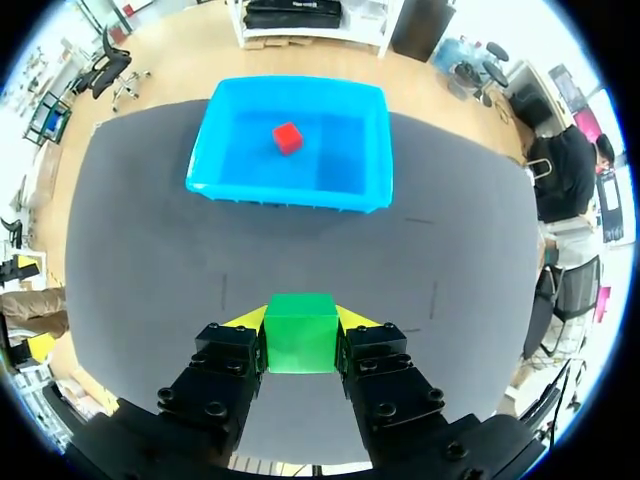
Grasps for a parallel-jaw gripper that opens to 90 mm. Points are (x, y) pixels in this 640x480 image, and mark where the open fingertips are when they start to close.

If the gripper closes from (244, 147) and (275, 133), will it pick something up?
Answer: No

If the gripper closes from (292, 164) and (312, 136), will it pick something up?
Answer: No

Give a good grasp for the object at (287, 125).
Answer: [[271, 152], [304, 136]]

